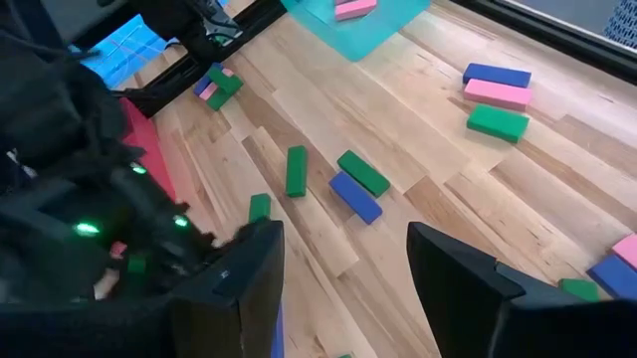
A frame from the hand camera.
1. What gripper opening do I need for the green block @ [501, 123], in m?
approximately 0.032 m
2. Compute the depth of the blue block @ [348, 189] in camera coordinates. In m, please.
approximately 0.407 m
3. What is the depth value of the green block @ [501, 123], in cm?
approximately 37.8 cm
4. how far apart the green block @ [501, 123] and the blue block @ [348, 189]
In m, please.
approximately 0.196 m
